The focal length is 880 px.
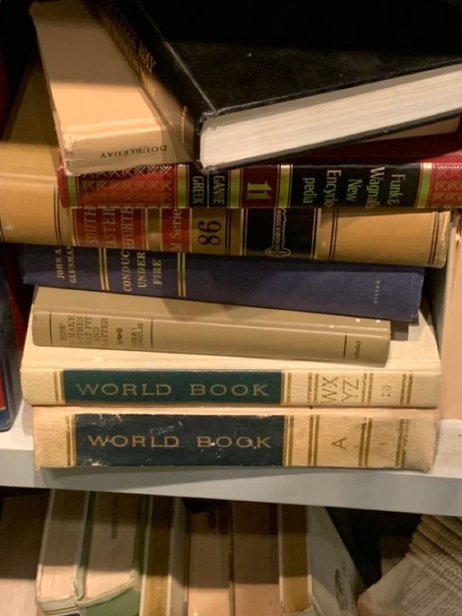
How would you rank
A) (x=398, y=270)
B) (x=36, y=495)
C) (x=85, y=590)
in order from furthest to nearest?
1. (x=36, y=495)
2. (x=85, y=590)
3. (x=398, y=270)

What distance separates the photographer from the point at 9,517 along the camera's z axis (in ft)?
2.84

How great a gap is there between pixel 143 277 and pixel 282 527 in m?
0.33

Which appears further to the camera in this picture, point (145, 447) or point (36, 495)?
point (36, 495)

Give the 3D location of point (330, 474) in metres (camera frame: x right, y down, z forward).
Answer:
(0.07, 0.11, 0.59)

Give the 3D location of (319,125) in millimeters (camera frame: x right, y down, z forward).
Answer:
(47, -97, 471)

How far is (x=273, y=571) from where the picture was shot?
77 centimetres

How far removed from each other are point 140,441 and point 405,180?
23cm

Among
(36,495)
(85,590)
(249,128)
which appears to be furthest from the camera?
(36,495)

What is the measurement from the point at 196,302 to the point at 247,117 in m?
0.15

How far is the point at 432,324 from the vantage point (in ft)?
1.94

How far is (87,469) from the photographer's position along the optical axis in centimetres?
60

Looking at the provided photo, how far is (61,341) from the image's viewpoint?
559mm

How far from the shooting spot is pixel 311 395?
0.56 m

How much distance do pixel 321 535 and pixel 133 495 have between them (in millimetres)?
180

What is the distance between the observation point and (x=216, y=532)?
0.83 meters

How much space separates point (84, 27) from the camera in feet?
1.88

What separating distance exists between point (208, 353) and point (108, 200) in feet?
0.40

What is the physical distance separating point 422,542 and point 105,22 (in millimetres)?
524

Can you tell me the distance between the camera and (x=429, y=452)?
0.57 meters

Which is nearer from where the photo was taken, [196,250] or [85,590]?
[196,250]

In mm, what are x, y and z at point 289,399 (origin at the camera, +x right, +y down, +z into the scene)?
(37, 58, 557)

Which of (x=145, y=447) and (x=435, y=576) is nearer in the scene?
(x=145, y=447)
